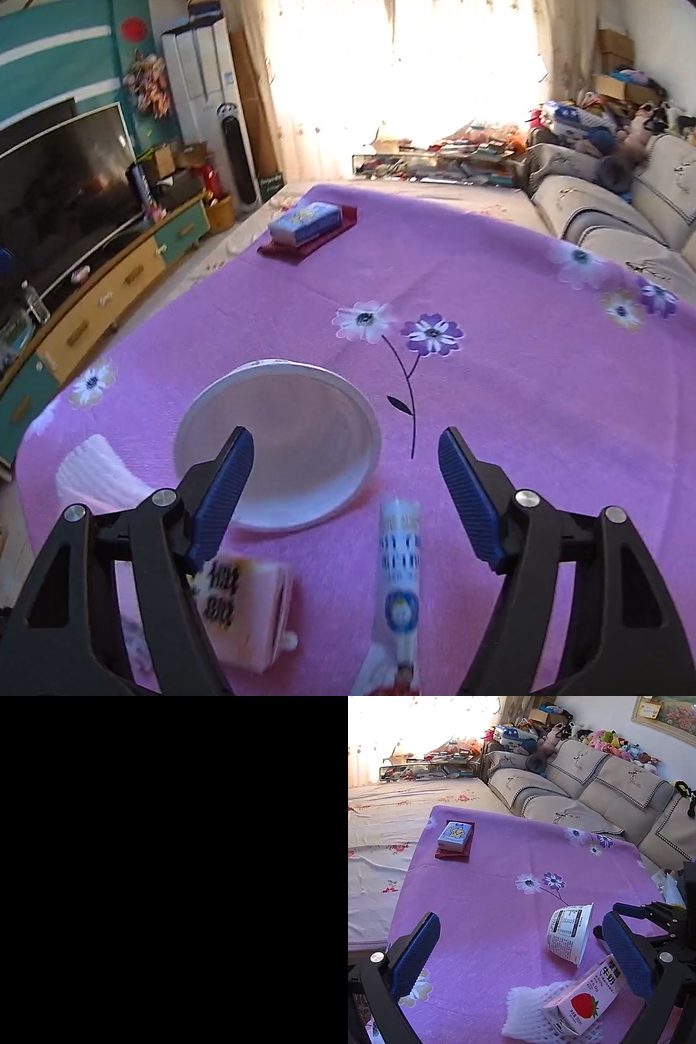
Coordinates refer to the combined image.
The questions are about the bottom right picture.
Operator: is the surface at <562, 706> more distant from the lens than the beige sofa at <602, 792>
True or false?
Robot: true
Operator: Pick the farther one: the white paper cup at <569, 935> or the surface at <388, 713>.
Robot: the surface at <388, 713>
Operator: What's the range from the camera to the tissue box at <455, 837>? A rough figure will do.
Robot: 379 mm
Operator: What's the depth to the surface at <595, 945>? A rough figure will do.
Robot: 308 mm
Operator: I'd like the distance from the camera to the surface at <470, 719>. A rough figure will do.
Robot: 2040 mm
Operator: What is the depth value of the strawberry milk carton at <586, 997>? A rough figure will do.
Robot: 182 mm
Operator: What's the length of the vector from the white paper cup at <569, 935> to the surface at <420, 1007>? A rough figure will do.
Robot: 205 mm
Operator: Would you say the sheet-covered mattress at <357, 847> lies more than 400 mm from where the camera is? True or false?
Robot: true
